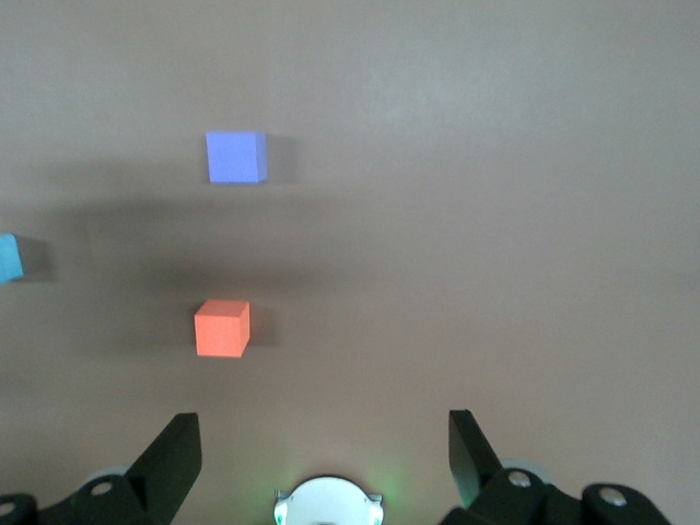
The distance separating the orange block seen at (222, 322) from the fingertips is 44.2 centimetres.
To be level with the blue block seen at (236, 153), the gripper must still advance 36.7 centimetres.
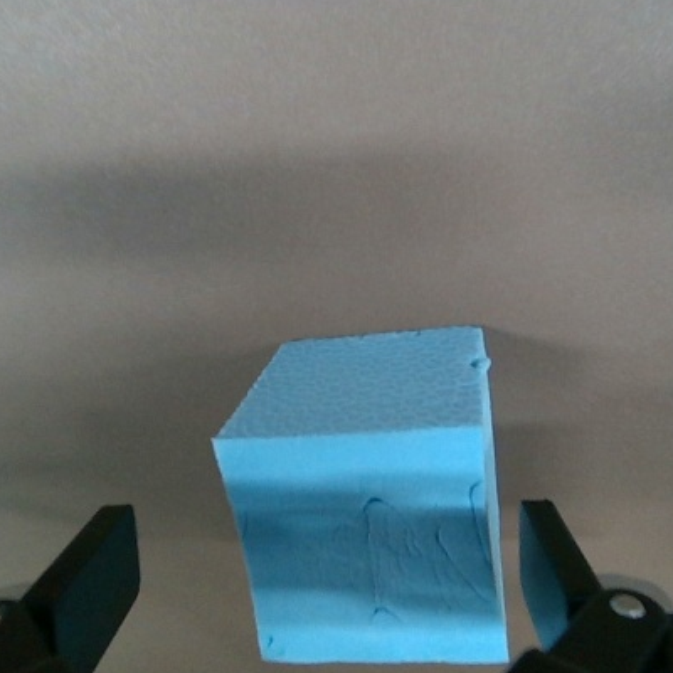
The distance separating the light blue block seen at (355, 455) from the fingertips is 4.2 centimetres.
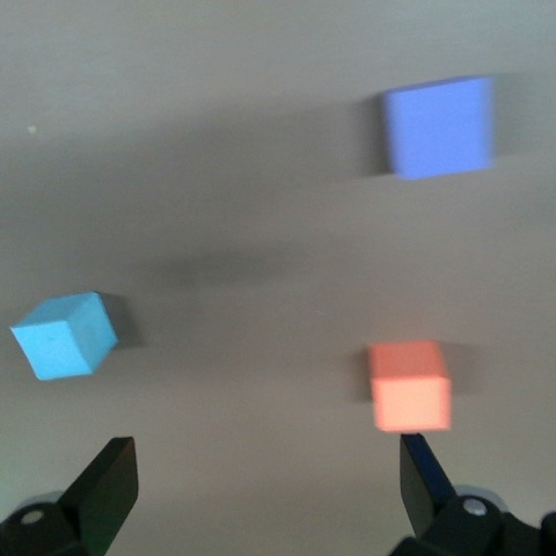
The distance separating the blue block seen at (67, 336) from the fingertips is 32.7 centimetres.
